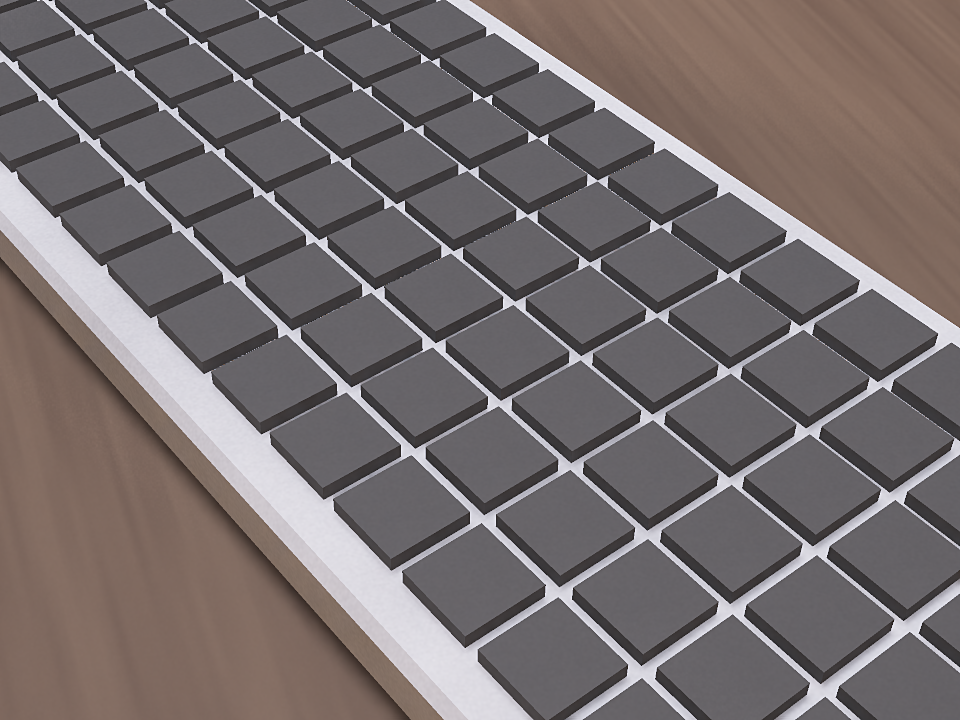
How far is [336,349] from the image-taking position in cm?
28.0

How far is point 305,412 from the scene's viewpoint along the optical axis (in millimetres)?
272

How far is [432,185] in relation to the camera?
320 mm

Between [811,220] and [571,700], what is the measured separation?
149 mm

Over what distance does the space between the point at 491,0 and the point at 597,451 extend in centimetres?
17.4

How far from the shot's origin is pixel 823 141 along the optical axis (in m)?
0.358

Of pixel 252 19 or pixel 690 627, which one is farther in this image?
pixel 252 19

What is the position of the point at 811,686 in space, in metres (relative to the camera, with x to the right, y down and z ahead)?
(0.050, 0.049, 0.232)

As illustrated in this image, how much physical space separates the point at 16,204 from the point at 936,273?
0.190 metres

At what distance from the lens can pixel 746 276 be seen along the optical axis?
11.70 inches

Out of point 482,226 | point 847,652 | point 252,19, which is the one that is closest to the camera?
point 847,652

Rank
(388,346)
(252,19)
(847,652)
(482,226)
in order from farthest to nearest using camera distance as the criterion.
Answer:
(252,19)
(482,226)
(388,346)
(847,652)

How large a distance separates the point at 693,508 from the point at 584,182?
8.9 cm

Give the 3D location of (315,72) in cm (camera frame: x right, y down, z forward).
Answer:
(-3.7, -6.4, 34.5)

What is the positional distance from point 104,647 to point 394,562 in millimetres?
50

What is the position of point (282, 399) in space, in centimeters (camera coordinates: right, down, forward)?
(-3.4, 0.7, 27.0)

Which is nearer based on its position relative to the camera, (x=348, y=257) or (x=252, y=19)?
(x=348, y=257)

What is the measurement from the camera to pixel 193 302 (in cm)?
28.9

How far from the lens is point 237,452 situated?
26.5 cm

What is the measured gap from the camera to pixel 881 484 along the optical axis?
26.2cm

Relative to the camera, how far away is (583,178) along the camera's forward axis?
31.9cm

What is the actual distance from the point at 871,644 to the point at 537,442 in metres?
0.064

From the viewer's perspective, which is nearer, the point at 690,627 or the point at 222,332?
the point at 690,627
